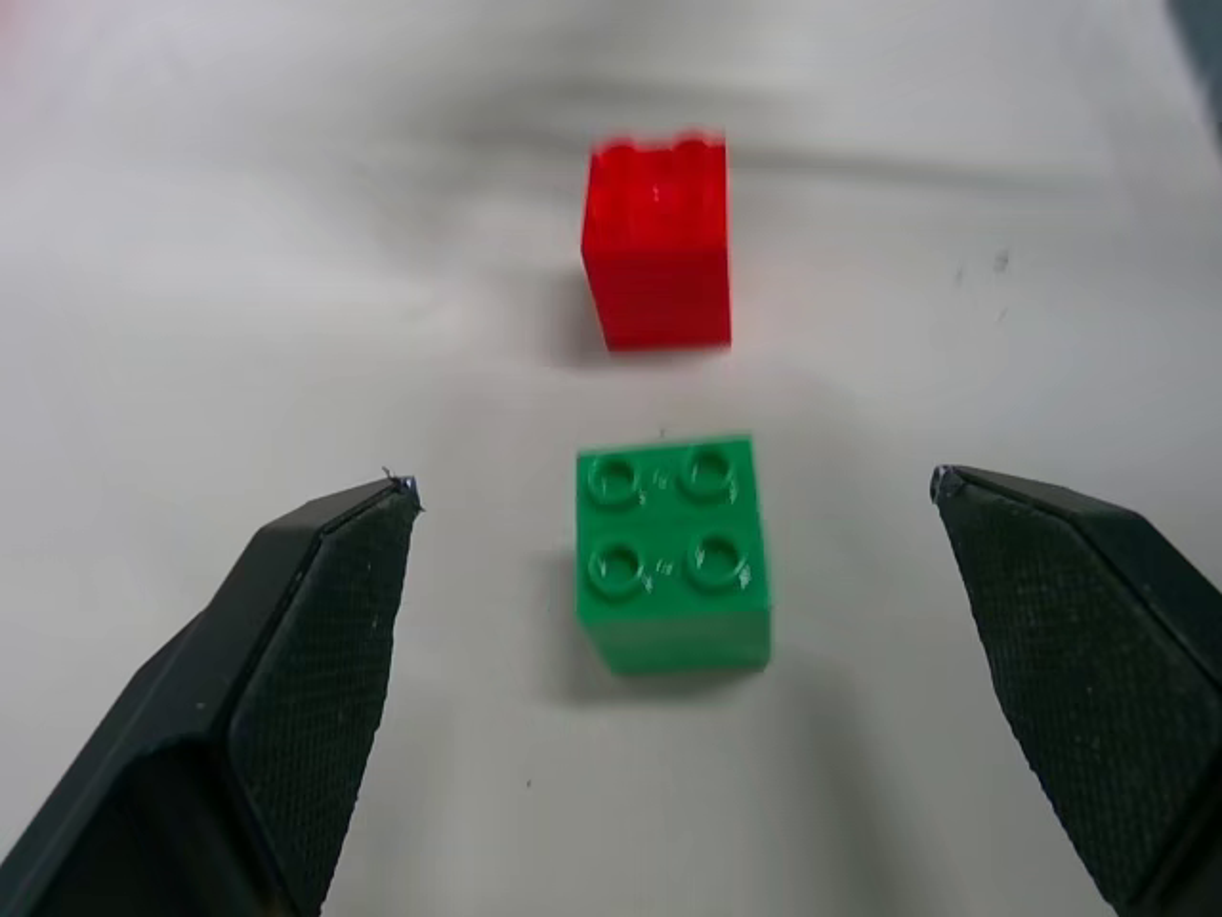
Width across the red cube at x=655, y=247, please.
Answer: I'd put it at 28mm.
